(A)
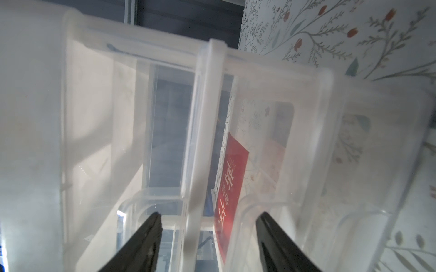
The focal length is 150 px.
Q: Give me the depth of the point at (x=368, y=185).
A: 118 mm
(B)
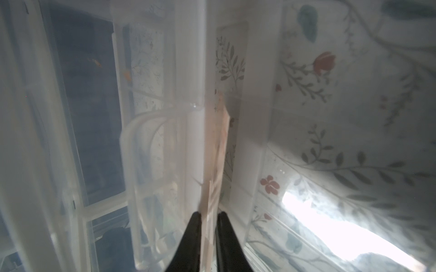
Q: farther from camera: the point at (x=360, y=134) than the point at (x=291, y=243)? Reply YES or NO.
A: NO
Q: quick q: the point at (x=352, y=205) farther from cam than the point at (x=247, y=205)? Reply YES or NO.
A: NO
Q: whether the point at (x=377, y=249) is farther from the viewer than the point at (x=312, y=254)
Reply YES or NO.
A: NO
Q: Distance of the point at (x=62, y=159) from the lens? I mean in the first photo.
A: 75 mm
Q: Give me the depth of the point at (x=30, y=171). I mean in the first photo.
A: 72 mm
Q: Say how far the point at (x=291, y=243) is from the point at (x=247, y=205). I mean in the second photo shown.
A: 45 mm
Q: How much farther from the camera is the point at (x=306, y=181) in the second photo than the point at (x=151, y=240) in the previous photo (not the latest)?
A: 29 mm
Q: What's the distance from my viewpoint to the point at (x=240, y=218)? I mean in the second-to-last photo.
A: 99 mm
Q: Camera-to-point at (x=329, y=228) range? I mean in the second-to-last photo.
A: 143 mm
